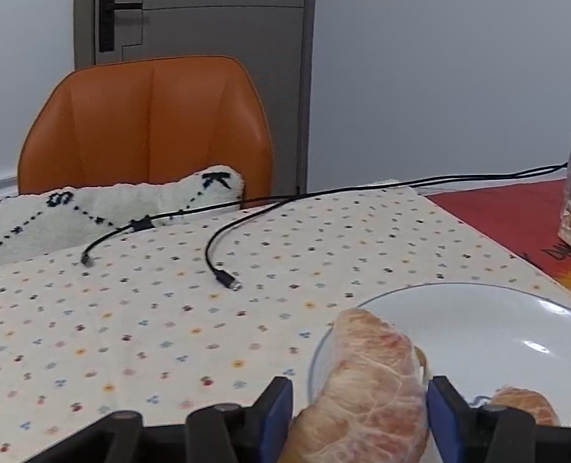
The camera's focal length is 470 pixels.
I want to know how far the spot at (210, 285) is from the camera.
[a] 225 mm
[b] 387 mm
b
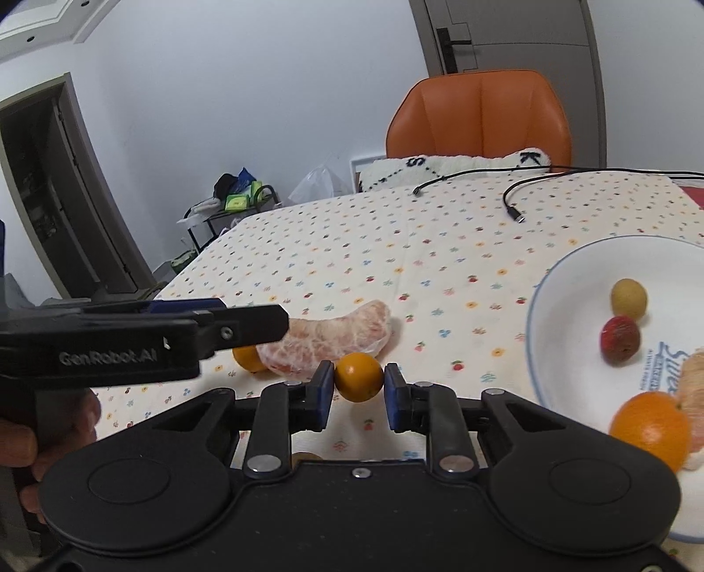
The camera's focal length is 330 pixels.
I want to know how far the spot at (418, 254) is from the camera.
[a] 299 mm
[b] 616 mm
a
